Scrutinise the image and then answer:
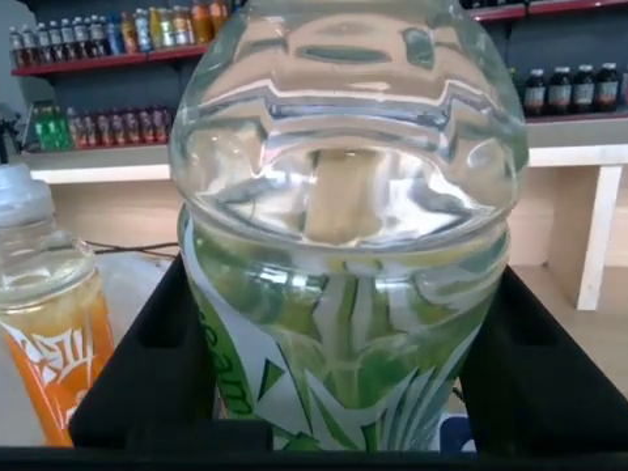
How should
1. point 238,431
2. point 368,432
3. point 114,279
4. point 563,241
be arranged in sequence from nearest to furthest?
point 238,431 → point 368,432 → point 114,279 → point 563,241

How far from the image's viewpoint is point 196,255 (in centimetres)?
7.8

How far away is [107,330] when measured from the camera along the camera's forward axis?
290 mm

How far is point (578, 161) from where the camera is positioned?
1.346 ft

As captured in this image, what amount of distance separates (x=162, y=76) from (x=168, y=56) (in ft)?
0.613

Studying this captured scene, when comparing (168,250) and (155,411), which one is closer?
(155,411)

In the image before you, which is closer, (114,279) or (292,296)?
(292,296)

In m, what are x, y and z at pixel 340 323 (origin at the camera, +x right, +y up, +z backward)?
(0.004, -0.015, -0.071)

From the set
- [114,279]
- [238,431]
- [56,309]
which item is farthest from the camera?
[114,279]

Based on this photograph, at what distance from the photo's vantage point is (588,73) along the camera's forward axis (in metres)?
1.494

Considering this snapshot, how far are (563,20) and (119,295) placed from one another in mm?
1885

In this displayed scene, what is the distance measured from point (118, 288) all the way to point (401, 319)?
301 millimetres

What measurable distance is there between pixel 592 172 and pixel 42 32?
191.6 cm

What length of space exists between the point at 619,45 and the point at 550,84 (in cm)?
40.1

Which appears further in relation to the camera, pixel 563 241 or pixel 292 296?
pixel 563 241

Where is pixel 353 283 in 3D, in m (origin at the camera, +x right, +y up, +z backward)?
(0.006, -0.008, -0.070)

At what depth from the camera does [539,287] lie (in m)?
0.497

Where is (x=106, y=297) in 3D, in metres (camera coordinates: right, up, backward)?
(-0.157, -0.047, -0.319)

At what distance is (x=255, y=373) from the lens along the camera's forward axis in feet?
0.261

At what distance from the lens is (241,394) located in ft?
0.280

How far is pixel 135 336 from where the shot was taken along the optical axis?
0.262 ft

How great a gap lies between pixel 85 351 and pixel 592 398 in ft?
0.929

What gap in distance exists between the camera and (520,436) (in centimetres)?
6.9
